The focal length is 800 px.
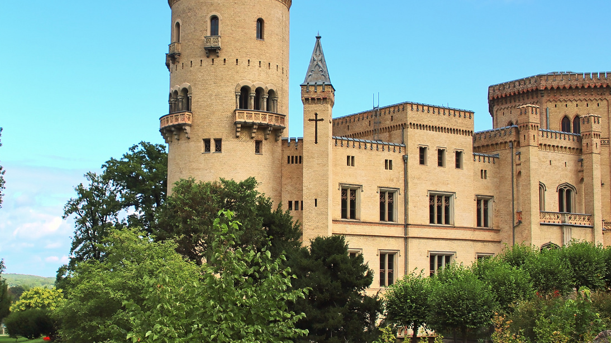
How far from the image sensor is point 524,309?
115 feet

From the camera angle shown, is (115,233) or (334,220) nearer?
(115,233)

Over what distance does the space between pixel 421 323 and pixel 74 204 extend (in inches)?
1180

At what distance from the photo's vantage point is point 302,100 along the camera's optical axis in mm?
50691

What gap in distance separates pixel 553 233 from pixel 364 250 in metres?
16.0

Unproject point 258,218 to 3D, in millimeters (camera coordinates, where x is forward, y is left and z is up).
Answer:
(44573, 2638, -2590)

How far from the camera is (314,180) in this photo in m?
49.6

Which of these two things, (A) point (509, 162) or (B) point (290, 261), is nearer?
(B) point (290, 261)

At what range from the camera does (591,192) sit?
62.9 metres

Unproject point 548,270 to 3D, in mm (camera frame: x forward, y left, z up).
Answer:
(50008, -14324, -5849)

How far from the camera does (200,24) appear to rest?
5079 cm

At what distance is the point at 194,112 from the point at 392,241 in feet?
52.1

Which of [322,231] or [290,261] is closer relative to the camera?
[290,261]

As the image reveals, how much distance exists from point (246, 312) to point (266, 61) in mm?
36900

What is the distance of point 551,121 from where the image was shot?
68144 mm

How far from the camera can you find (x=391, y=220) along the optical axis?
5504 centimetres

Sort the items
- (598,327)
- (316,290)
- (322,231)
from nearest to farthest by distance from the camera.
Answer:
(598,327) → (316,290) → (322,231)

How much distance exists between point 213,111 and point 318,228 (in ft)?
32.2

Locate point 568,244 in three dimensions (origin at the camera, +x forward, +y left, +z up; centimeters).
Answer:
(5978, -1854, -512)

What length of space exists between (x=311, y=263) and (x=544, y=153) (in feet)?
92.7

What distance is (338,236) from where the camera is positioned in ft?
136

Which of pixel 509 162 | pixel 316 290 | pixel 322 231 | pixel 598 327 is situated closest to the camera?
pixel 598 327

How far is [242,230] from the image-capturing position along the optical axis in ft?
131
